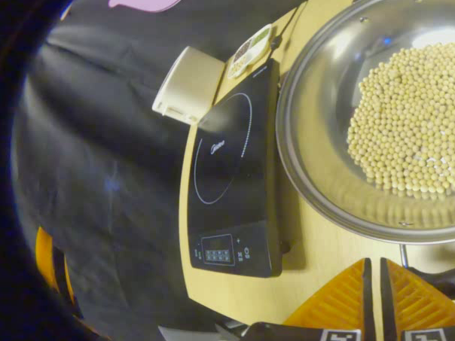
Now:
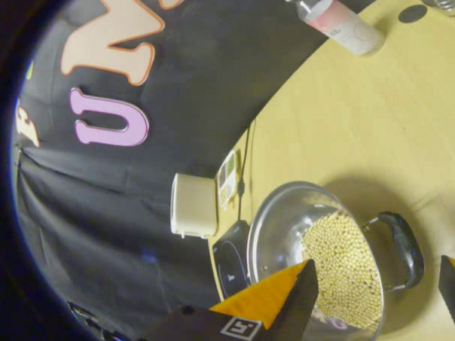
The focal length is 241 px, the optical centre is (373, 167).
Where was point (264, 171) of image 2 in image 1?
[313, 30]
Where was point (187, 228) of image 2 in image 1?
[173, 102]
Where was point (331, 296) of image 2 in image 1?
[408, 124]
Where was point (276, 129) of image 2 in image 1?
out of view
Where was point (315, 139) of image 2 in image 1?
out of view
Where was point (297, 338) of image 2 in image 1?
on the gripper
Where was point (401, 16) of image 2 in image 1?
out of view
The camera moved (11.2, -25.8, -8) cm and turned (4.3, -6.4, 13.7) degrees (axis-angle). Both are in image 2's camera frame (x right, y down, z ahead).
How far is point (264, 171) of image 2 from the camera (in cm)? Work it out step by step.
Same point in image 1: (313, 30)
Lens distortion: too large to triangulate
Depth by eye: about 51.7 cm
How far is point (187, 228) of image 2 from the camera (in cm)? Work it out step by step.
Same point in image 1: (173, 102)
Lens distortion: too large to triangulate
Depth by eye: about 57.6 cm
